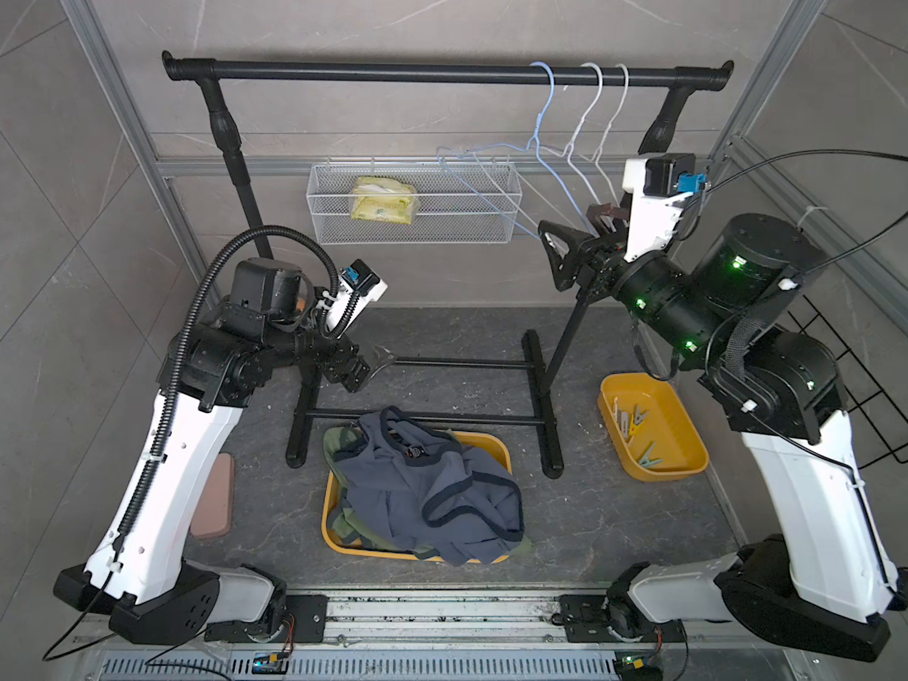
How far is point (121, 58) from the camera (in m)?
0.80
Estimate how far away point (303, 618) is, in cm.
74.7
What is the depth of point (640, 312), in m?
0.42
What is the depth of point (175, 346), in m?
0.40
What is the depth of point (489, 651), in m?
0.73
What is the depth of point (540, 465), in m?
0.94
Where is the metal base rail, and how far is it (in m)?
(452, 635), 0.743 m
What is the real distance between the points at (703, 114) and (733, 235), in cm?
75.5
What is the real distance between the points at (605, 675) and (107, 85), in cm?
133.7
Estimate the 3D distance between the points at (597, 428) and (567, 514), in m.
0.22
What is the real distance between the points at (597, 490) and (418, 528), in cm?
42.7
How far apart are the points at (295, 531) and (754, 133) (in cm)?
119.8
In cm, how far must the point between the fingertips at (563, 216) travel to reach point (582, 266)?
9.2
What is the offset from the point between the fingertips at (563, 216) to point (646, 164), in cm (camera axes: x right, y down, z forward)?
2.8, -1.0, -11.9
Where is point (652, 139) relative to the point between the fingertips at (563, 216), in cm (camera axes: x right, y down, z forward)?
13.6, -11.7, 6.2
